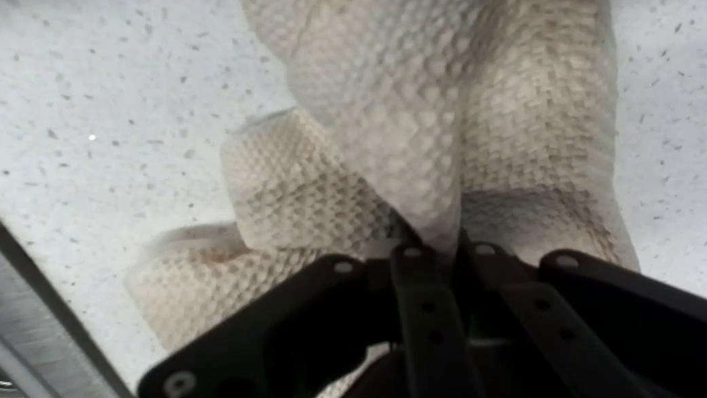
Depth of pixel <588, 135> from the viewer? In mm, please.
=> 158 mm
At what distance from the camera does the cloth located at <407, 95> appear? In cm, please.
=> 12.9 cm
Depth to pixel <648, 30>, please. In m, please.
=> 0.171 m
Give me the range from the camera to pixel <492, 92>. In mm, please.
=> 149 mm
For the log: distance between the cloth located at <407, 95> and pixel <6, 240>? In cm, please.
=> 16.3 cm
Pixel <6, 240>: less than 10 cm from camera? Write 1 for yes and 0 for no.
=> 0
